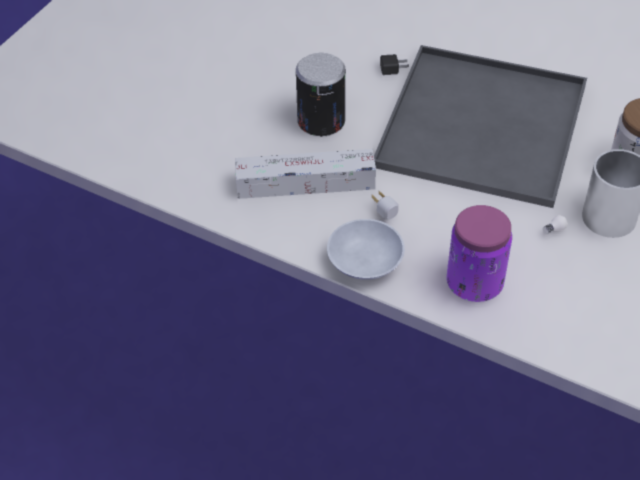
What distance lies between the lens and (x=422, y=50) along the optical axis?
182.3cm

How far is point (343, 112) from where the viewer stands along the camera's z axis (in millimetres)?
1690

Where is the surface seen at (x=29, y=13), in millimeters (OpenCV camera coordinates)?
(-854, -666, 3280)

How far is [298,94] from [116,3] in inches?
18.04

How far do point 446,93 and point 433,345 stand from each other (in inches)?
33.75

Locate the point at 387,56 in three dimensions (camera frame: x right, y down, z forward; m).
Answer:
(0.108, -0.295, 1.793)

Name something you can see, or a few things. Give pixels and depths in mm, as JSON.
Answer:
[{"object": "bulb", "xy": [555, 225], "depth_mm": 1557}, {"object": "bowl", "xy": [365, 249], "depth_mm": 1549}]

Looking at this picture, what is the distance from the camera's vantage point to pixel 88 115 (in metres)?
1.742

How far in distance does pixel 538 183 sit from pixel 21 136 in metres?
0.786

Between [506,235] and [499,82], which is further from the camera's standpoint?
[499,82]

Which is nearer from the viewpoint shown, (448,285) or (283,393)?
(448,285)

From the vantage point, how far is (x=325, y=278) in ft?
4.997

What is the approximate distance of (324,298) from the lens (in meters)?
2.569

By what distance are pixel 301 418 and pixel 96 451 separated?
431 mm

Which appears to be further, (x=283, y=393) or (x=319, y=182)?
(x=283, y=393)

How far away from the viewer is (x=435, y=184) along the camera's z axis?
1635 mm

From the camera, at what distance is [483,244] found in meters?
1.404

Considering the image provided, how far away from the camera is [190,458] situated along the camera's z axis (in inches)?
90.53
